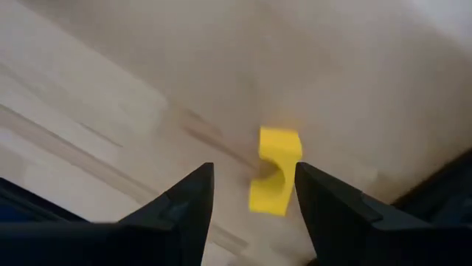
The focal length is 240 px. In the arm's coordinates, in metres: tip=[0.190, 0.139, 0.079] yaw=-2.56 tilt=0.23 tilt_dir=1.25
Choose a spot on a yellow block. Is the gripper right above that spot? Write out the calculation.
Yellow block: pixel (281, 144)
Going straight down, the gripper lands at: (268, 105)
Error right in the image ≈ 0.012 m
Error up in the image ≈ -0.020 m
Image right, in the arm's axes = (cos(yaw), sin(yaw)) = (cos(-2.56), sin(-2.56)) = (-0.836, -0.549)
Image up, in the arm's axes = (-sin(yaw), cos(yaw)) = (0.549, -0.836)
Move = error right × image right + error up × image up = 0.012 × (-0.836, -0.549) + (-0.020) × (0.549, -0.836) = (-0.021, 0.010) m
Target = tip + move = (0.190, 0.139) + (-0.021, 0.010) = (0.169, 0.149) m
Distance to move = √((-0.021)² + 0.010²) = 0.023 m
Lined up (within 0.02 m)? 0.023 ≥ 0.02, so no
